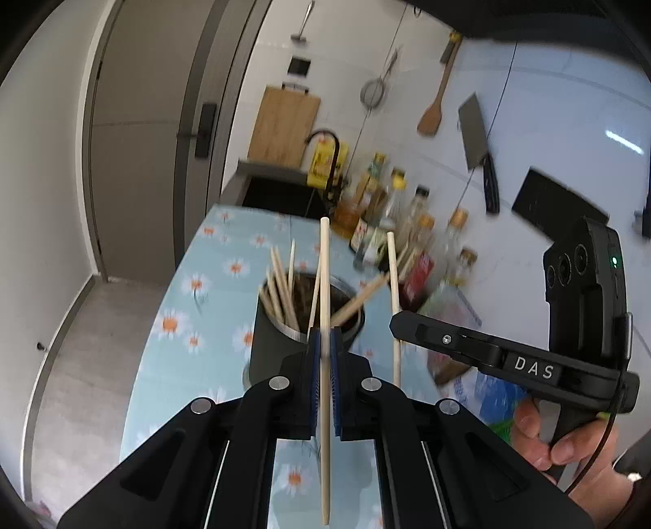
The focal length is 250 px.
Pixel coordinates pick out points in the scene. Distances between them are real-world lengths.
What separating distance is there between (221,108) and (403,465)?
1282 mm

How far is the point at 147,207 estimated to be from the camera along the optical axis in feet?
3.626

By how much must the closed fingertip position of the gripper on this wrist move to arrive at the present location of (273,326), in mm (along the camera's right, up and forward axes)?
(-47, -12, 81)

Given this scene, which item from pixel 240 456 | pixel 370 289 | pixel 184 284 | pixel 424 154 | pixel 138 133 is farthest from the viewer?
pixel 138 133

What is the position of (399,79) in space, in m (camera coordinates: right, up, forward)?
(0.284, 0.758, 0.743)

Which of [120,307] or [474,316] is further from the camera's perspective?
[120,307]

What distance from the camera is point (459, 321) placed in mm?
353

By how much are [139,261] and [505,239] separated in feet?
5.865

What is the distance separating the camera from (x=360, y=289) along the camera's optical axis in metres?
0.573

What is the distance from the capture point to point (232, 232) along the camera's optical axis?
2.007ft

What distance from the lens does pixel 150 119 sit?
0.832 metres

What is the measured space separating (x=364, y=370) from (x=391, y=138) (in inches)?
35.60

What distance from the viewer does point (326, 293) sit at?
0.135 m

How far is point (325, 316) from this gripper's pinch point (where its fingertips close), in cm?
1.1

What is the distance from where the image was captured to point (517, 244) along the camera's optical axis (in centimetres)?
33.6

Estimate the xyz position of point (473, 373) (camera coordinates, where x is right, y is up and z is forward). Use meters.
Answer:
(0.226, -0.156, 0.318)

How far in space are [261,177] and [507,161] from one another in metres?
0.975

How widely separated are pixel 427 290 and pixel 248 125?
103.4 centimetres

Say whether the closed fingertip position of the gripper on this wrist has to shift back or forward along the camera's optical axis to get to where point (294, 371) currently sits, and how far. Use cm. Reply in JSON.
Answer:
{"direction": "back", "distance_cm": 4.0}

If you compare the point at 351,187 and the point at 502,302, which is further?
the point at 351,187

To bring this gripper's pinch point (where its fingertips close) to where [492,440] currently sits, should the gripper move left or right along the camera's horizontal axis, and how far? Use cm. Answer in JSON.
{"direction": "right", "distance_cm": 4.6}

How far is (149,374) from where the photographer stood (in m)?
0.259

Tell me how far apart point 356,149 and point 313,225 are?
1.928ft

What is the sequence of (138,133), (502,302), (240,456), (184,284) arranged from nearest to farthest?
(240,456) → (502,302) → (184,284) → (138,133)

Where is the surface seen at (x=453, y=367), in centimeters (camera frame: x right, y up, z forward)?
(21.0, -15.8, 36.2)

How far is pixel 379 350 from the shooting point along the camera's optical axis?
43.6 cm

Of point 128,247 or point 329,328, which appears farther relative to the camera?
point 128,247
